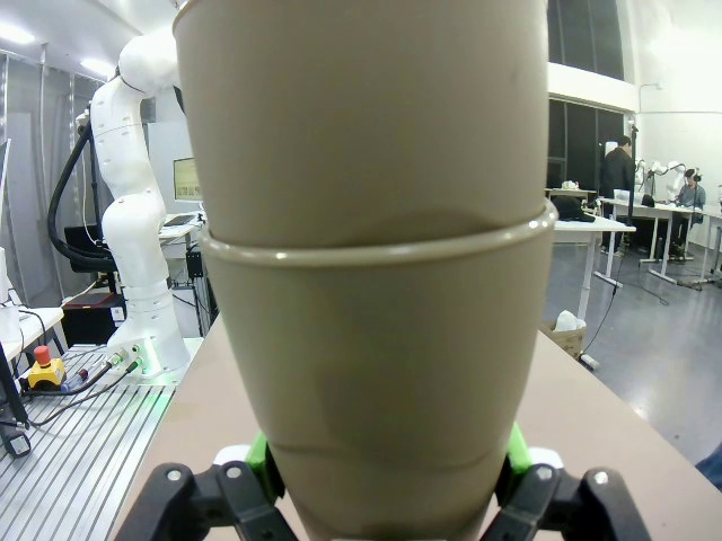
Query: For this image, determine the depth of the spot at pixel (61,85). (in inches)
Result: 125.8 inches
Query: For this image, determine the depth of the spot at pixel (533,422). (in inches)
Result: 17.4 inches
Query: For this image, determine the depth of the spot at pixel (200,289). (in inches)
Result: 91.5 inches
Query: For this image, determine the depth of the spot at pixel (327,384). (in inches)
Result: 2.8 inches
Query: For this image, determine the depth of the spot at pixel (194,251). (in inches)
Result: 88.1 inches
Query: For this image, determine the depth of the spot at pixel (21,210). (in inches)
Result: 112.4 inches
